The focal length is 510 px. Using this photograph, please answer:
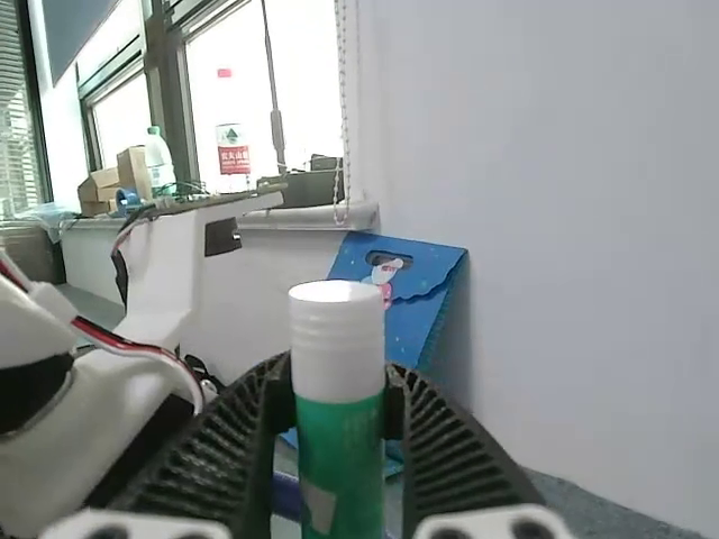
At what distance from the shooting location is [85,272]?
2.06 m

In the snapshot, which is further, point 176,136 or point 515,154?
point 176,136

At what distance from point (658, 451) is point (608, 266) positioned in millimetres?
159

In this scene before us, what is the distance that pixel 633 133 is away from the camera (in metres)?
0.40

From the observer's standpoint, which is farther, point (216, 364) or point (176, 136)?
point (176, 136)

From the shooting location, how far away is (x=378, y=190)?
0.63 meters

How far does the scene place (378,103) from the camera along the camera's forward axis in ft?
2.00

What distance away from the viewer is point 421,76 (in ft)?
1.82

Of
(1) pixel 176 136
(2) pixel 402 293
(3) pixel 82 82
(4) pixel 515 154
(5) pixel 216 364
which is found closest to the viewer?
(4) pixel 515 154

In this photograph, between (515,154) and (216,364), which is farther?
(216,364)

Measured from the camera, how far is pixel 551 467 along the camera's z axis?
1.642 ft

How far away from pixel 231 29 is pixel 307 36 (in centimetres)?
31.0

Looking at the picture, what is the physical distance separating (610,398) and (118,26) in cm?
189.5

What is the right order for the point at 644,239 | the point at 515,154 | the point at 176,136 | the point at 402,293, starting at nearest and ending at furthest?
1. the point at 644,239
2. the point at 515,154
3. the point at 402,293
4. the point at 176,136

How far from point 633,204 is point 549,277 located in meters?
0.10

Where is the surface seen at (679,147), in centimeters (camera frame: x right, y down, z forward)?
(23.1, -9.2, 38.1)

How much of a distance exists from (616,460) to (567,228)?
0.692 feet

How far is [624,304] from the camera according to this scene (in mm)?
428

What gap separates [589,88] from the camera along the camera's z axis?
0.42 m

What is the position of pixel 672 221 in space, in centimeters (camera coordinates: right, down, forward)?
(23.2, -3.7, 39.1)

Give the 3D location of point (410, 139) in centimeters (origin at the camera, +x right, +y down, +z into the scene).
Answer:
(4.6, -14.9, 57.7)

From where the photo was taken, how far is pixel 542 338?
489 millimetres

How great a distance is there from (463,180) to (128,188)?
131.2 cm
